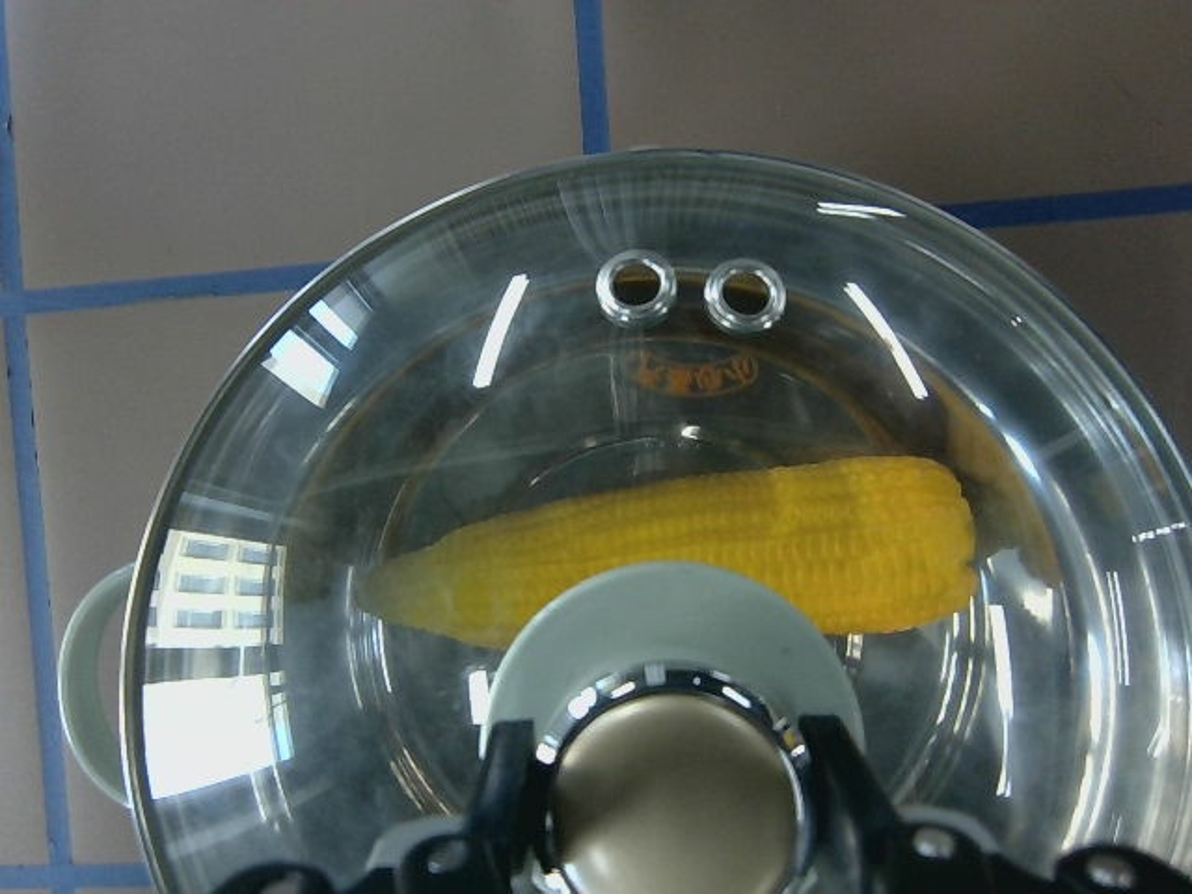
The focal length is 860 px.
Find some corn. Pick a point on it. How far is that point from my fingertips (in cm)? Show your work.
Where the fingertips would meet: at (665, 764), depth ≈ 16.0 cm
Corn: at (863, 541), depth ≈ 23.1 cm
Ahead = object depth − fingertip depth = 23.1 − 16.0 = 7.1 cm
Right of the fingertips ≈ 5.8 cm
Down from the fingertips ≈ -3.3 cm
Total distance = √(ahead² + right² + down²) = √(7.1² + 5.8² + (-3.3)²) = 9.7 cm
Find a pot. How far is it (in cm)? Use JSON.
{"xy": [609, 325], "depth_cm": 24.1}
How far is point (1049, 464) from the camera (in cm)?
20.8
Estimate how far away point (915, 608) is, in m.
0.233
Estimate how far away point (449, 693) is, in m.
0.272
